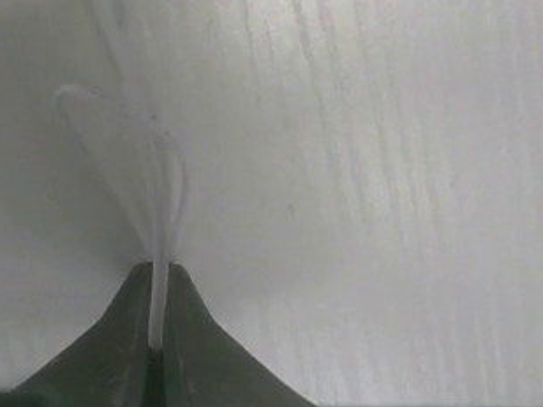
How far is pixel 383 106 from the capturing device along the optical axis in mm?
150

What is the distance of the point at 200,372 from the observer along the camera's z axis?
0.087m

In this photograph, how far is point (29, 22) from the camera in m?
0.130

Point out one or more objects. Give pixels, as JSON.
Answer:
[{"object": "thin white cable", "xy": [124, 136]}]

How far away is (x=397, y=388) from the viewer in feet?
0.578

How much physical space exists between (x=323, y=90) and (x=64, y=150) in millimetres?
55

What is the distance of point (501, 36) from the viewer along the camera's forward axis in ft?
0.490

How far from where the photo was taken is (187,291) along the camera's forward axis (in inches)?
4.89

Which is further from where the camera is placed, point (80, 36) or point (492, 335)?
point (492, 335)

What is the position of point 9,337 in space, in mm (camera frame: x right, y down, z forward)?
(-61, 31, 152)

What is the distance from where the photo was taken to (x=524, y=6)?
0.148m

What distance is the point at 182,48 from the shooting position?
13.7 cm

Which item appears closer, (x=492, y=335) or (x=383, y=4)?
(x=383, y=4)

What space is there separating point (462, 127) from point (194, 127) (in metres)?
0.057

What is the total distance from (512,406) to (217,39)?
0.119m

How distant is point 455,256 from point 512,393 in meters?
0.043

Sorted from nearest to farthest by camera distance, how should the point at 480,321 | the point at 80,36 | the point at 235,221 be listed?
the point at 80,36, the point at 235,221, the point at 480,321

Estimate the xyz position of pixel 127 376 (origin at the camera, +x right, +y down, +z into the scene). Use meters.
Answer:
(-0.018, 0.022, 0.085)
